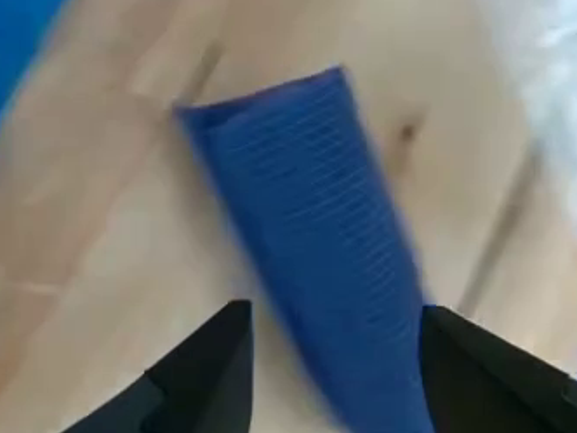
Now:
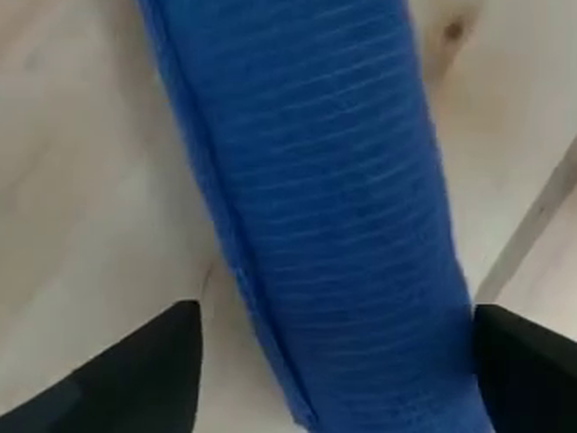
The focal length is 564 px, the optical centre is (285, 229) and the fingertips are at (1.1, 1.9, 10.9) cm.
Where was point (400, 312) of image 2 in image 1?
[391, 341]
